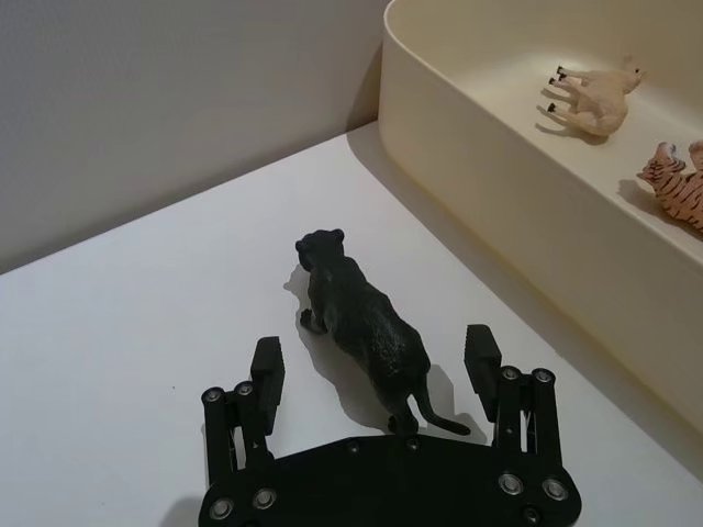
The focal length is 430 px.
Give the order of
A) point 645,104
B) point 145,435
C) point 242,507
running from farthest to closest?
point 645,104 → point 145,435 → point 242,507

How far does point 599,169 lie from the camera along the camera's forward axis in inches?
11.50

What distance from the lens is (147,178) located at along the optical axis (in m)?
0.216

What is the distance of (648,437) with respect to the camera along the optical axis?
190mm

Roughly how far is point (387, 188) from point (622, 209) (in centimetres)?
13.7

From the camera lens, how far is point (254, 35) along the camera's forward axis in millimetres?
197

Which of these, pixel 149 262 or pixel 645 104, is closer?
pixel 149 262

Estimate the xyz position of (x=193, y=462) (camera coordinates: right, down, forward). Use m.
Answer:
(-0.062, 0.080, 0.167)

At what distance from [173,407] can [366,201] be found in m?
0.150

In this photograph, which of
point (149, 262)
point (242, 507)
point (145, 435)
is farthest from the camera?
point (149, 262)

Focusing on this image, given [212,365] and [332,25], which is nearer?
[212,365]

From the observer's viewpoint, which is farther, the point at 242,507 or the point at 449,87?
the point at 449,87

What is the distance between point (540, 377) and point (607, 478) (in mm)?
70

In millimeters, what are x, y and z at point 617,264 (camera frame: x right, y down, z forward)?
(106, 3, 172)

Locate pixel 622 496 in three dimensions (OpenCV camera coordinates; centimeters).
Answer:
(11.0, 9.8, 17.5)

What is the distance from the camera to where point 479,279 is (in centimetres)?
23.3

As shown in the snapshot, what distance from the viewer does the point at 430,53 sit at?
278mm

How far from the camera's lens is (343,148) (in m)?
0.284

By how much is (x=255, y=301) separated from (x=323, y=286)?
0.052 m

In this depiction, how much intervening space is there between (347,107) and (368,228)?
3.51 inches

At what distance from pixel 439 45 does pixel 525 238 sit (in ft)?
0.490

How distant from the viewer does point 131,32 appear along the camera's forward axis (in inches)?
6.36

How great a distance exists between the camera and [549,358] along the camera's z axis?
209 mm
